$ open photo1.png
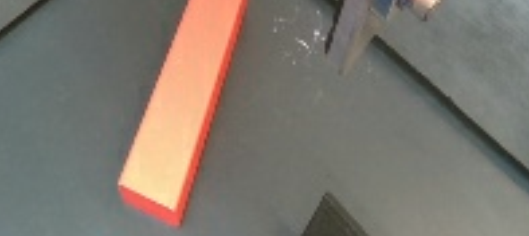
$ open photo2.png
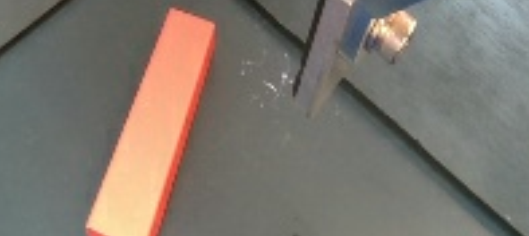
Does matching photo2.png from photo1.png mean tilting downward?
no
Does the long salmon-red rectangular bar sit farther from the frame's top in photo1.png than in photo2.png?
no
